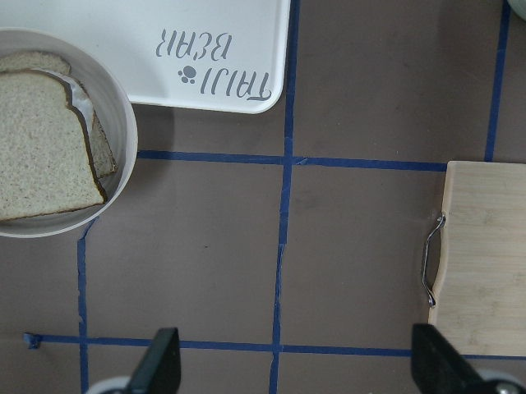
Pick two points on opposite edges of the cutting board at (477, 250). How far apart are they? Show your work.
True size: about 23.7 cm
Edges: (477, 162), (477, 354)
Apparent size = 354 - 162 = 192 px
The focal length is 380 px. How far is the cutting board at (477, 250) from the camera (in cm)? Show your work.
Depth = focal length * true size / apparent size = 380 * 23.7 / 192 = 46.9 cm
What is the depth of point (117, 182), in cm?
39.9
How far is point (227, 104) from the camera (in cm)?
43.5
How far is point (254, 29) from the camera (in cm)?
42.3
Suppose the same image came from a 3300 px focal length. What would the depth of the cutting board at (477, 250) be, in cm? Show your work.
Depth = focal length * true size / apparent size = 3300 * 23.7 / 192 = 407.3 cm
